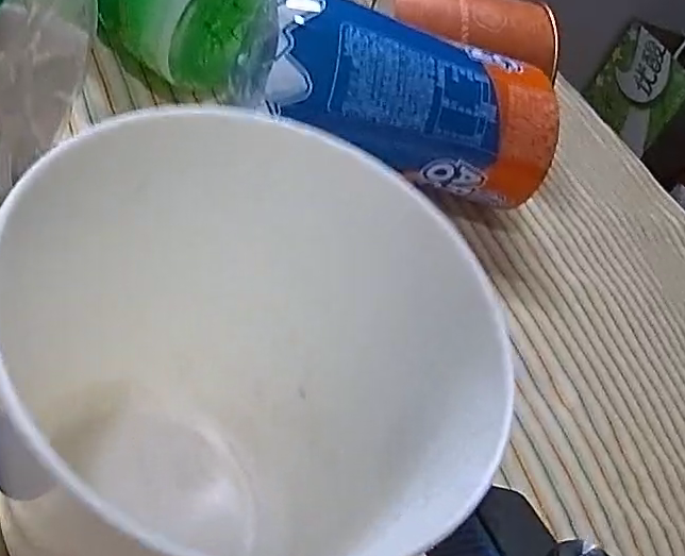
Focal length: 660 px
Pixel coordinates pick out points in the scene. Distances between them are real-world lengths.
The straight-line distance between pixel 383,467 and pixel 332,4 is sixteen centimetres.
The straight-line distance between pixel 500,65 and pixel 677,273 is eighteen centimetres.
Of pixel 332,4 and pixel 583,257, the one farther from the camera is pixel 583,257.
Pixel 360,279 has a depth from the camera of twelve centimetres.
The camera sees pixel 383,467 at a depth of eleven centimetres.
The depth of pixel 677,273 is thirty-five centimetres.
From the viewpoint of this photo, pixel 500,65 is twenty-five centimetres away.
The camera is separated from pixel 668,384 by twenty-eight centimetres.
